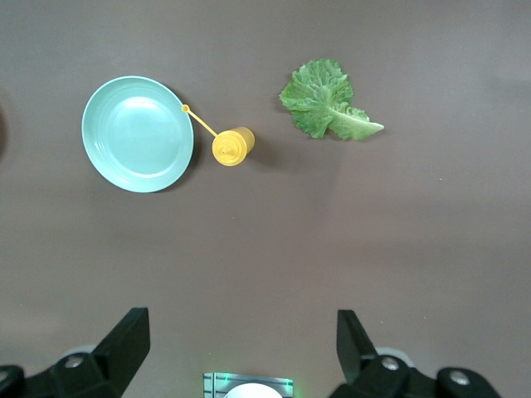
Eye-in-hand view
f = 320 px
hmm, the lettuce leaf... left of my hand or right? right
Please estimate how far the lettuce leaf lies ahead of the gripper tips along its pointing axis. Answer in mm. 388mm
If I want the jaws centered on the lettuce leaf vertically in the wrist view, how far up or down do I go, in mm? up by 190mm
